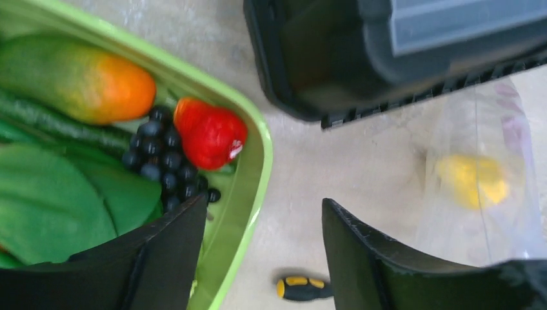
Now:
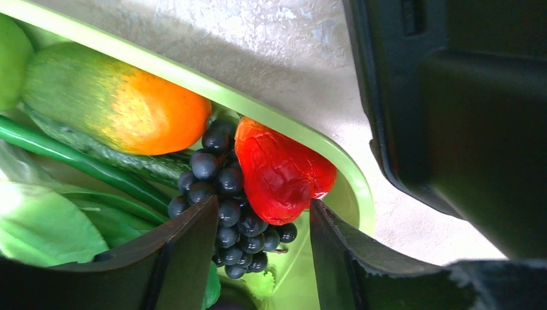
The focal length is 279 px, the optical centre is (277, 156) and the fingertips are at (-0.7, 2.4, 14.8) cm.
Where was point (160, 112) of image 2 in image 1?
[122, 84]
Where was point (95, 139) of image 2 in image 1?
[54, 108]
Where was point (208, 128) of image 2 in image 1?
[153, 106]
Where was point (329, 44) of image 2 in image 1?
[238, 58]
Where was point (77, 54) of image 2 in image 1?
[55, 39]
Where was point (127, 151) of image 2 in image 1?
[88, 115]
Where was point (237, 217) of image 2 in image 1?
[178, 165]
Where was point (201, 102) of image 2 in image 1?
[151, 82]
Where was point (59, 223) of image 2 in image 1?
[26, 160]
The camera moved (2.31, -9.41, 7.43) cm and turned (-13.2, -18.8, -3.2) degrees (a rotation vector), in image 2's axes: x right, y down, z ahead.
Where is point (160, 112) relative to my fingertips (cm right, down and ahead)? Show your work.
Match in image 1: (122, 84)
Lens distortion: small
With the camera's turn undone = (122, 84) rotated by (13.2, 18.8, 3.2) degrees = (224, 17)
Disparity in y = 17 - 112 = -95 px
Pixels from centre = 17 - 156 = -139 px
Depth = (focal length × move down - pixels from centre × move ahead) / disparity = (279 × (-9.41) - (-139) × 7.43) / (-95) = (-2625.39 - (-1032.77)) / (-95) = -1592.62 / (-95) = 16.8 cm
Right of the camera = (x - centre x) × depth / focal length = (160 - 277) × 16.8 / 279 = -7.0 cm
Down from the camera = (y - centre y) × depth / focal length = (112 - 156) × 16.8 / 279 = -2.6 cm
From the fingertips = (right, down, depth) - fingertips = (-7.0, -2.6, 16.8) - (-0.7, 2.4, 14.8) = (-6.3, -5.0, 2.0) cm
If I closed now, would that point be between the fingertips? no
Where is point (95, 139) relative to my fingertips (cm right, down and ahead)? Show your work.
Match in image 1: (54, 108)
Lens distortion: small
With the camera's turn undone = (54, 108) rotated by (13.2, 18.8, 3.2) degrees = (172, 44)
Disparity in y = 44 - 139 = -95 px
Pixels from centre = 44 - 156 = -112 px
Depth = (focal length × move down - pixels from centre × move ahead) / disparity = (279 × (-9.41) - (-112) × 7.43) / (-95) = (-2625.39 - (-832.16)) / (-95) = -1793.23 / (-95) = 18.9 cm
Right of the camera ≈ -12.5 cm
Down from the camera ≈ -1.2 cm
From the fingertips = (right, down, depth) - fingertips = (-12.5, -1.2, 18.9) - (-0.7, 2.4, 14.8) = (-11.8, -3.6, 4.1) cm
If I closed now, would that point be between the fingertips? no
